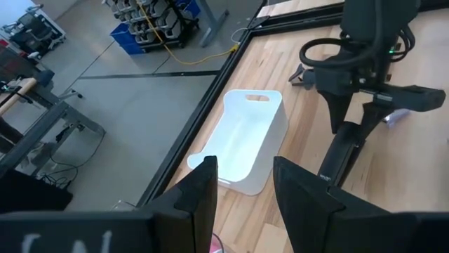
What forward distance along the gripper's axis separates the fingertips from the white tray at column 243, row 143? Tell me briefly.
Still 0.363 m.
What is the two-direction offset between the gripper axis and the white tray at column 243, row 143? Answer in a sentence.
It's 0.027 m to the right and 0.146 m down.
